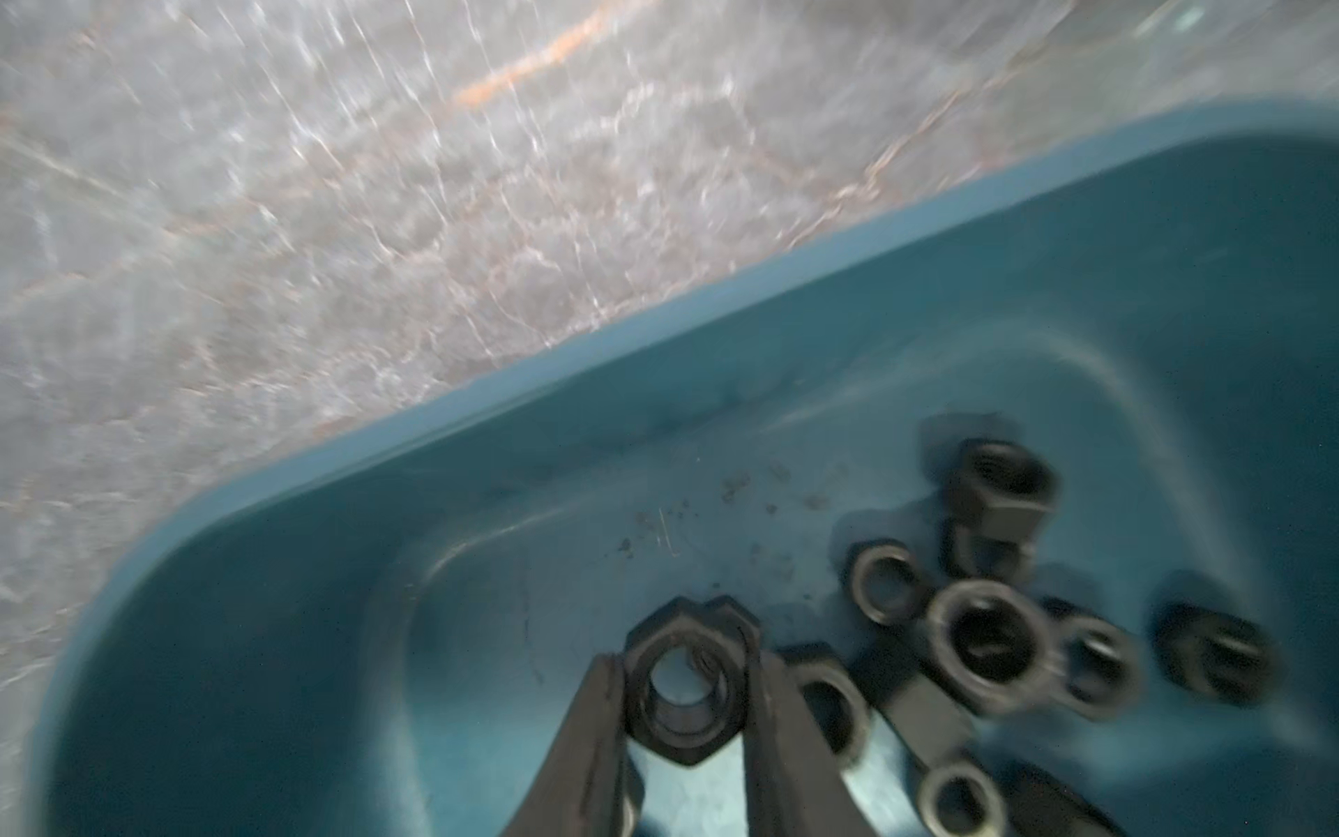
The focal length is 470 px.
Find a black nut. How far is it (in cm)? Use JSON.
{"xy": [1215, 652], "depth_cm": 10.7}
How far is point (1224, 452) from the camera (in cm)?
11.0
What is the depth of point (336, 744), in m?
0.121
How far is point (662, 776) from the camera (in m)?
0.122
